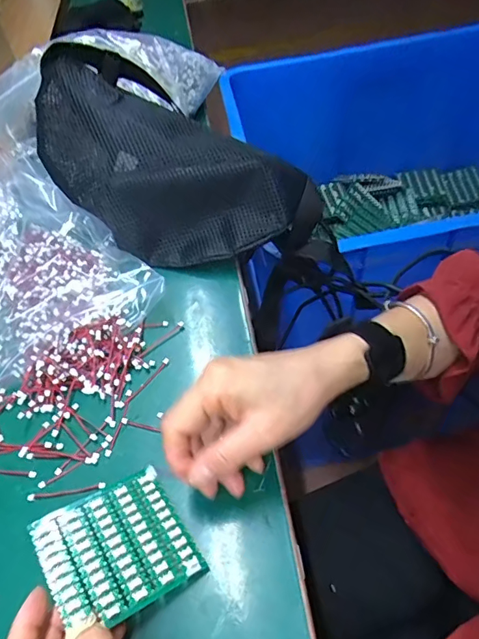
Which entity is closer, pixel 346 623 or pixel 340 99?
pixel 346 623

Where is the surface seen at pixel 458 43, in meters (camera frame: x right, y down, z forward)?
(0.361, -0.451, 0.804)

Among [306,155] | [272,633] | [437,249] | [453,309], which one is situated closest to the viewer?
[272,633]

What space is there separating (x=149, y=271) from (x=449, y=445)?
334mm

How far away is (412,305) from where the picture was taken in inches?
13.21

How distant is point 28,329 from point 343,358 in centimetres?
27.8

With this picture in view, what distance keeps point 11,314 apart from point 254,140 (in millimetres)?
859

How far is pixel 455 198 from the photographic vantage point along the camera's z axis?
0.97 m

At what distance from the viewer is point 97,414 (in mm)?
367

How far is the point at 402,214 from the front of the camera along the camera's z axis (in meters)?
0.93

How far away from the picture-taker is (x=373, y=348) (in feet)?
0.97

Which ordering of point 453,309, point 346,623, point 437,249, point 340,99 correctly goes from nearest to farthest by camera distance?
point 453,309, point 346,623, point 437,249, point 340,99

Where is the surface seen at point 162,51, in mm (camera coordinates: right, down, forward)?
(-95, -327, 591)

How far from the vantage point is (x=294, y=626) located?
10.55 inches

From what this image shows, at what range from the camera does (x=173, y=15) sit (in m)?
1.18

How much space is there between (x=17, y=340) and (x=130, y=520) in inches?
7.84

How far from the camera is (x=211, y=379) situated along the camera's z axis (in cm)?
27.1

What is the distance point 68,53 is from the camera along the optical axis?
0.46 metres

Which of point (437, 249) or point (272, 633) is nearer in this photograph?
point (272, 633)

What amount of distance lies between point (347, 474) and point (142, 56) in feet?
1.77

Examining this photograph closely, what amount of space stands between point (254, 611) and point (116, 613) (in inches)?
3.34

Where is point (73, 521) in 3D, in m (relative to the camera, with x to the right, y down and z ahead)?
(-0.111, 0.135, 0.294)

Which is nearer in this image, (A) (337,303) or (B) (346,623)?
(B) (346,623)
